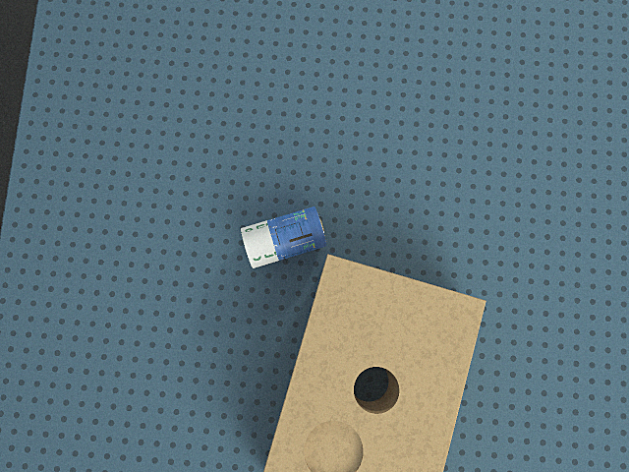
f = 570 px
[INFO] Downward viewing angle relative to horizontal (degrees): 82°
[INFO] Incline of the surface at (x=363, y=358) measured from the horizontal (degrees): 0°
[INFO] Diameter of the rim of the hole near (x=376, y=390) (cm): 3.2 cm
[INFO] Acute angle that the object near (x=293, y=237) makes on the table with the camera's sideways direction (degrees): 17°
